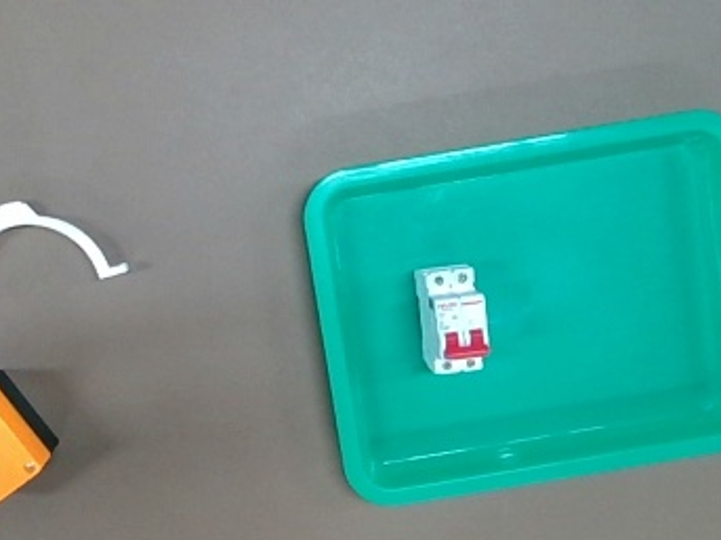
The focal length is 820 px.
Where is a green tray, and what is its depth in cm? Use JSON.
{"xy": [606, 238], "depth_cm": 63.2}
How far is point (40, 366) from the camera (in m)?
0.646
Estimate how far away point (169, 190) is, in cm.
62.9
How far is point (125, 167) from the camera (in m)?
0.627
